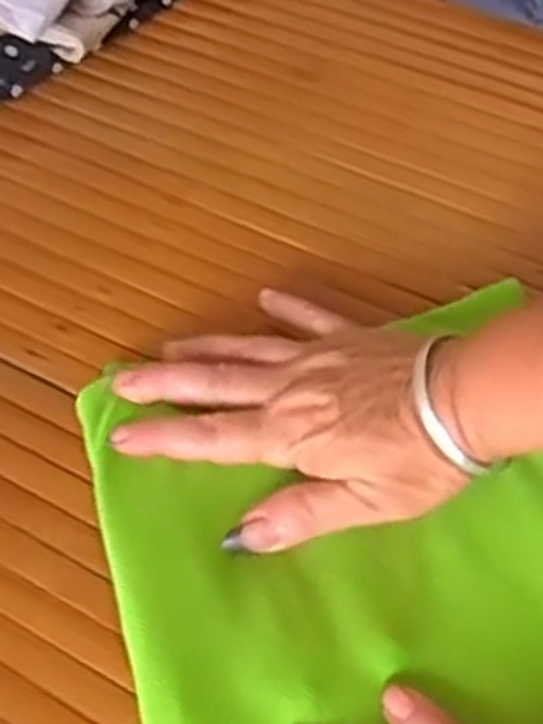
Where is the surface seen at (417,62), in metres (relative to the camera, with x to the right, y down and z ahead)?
(0.087, -0.177, 0.644)

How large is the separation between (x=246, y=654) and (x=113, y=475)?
100 mm

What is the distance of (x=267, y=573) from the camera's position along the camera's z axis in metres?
0.396

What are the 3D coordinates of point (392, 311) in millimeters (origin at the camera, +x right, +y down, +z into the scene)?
(59, -24, 514)

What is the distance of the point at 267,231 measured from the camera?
21.72 inches

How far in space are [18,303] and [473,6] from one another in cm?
34.3

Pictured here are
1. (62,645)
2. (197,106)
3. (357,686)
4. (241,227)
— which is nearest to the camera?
(357,686)

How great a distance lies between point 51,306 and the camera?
522mm

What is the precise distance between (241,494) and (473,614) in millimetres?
103

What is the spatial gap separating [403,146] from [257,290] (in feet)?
0.442

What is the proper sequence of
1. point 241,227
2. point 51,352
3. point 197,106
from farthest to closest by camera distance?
point 197,106, point 241,227, point 51,352

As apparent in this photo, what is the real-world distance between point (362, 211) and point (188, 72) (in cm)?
16.2

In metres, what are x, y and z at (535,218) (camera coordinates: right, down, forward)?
(0.135, -0.073, 0.549)

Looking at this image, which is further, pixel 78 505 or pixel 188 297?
pixel 188 297

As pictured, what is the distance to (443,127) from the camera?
23.66 inches

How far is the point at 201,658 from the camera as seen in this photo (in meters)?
0.369

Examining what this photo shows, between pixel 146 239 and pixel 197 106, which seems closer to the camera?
pixel 146 239

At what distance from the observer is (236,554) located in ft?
1.325

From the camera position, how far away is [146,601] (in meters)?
0.387

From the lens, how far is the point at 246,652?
36.9 cm

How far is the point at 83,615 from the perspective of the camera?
1.354ft

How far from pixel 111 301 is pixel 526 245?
0.208m

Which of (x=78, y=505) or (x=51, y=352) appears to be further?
(x=51, y=352)
